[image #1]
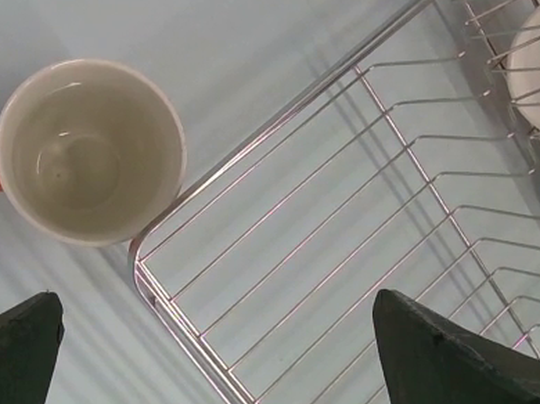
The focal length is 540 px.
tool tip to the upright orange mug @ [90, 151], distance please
about 20.4 cm

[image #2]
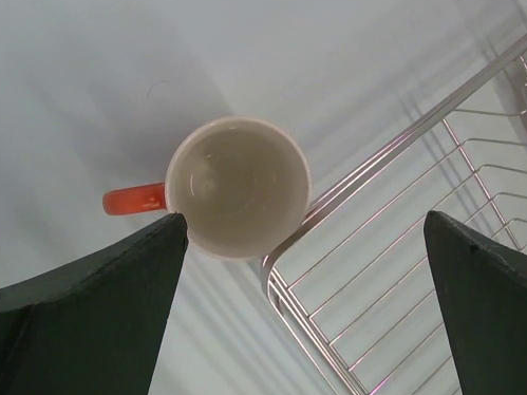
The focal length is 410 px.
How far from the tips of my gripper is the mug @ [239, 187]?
about 18.1 cm

